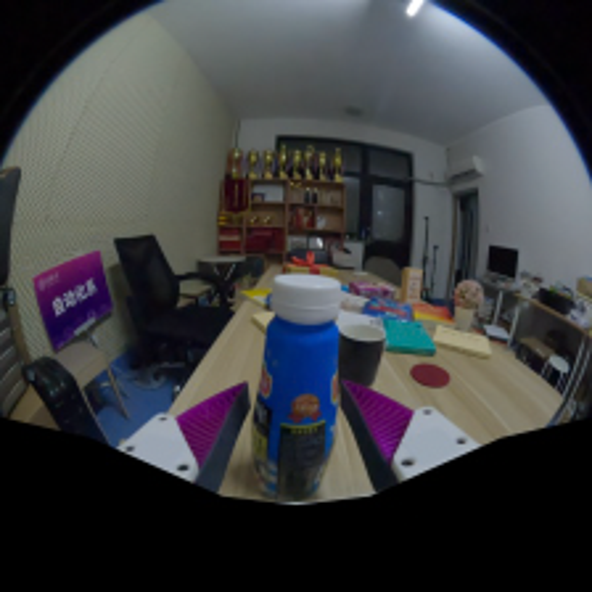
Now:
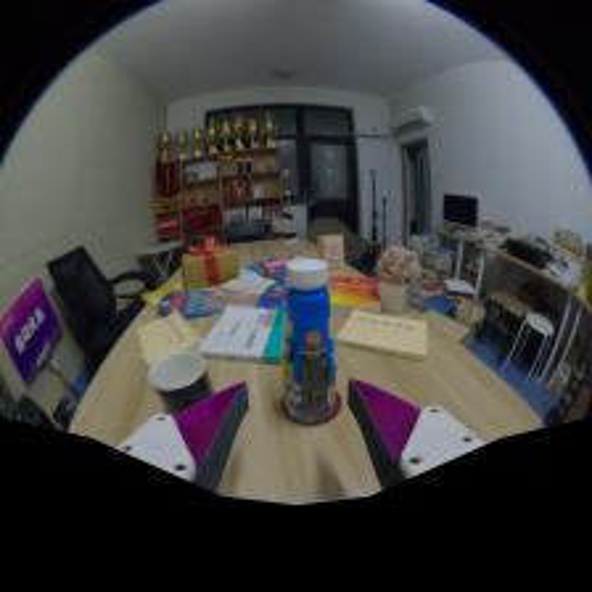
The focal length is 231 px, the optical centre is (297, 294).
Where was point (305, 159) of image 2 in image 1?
[367, 199]
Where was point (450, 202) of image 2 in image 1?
[495, 252]
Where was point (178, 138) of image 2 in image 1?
[249, 157]
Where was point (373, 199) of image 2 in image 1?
[425, 245]
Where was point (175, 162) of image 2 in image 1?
[244, 180]
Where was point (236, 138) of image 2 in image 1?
[306, 168]
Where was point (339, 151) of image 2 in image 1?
[398, 195]
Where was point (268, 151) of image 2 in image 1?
[334, 186]
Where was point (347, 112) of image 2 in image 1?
[408, 156]
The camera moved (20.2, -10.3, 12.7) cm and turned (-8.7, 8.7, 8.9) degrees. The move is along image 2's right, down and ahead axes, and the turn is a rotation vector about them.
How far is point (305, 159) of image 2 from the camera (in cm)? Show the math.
In image 1: (367, 199)
Lens distortion: too large to triangulate
Estimated depth ≈ 299.3 cm
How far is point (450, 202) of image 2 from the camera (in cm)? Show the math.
In image 1: (495, 252)
Lens distortion: too large to triangulate
Estimated depth ≈ 214.0 cm
